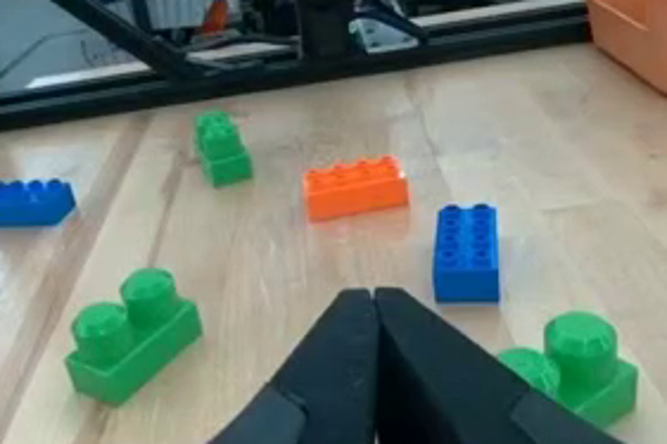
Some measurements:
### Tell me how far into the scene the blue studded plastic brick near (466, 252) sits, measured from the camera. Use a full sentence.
The camera sees the blue studded plastic brick near (466, 252) at a depth of 39 cm.

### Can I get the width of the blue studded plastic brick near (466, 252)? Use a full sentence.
The blue studded plastic brick near (466, 252) is approximately 3 cm in width.

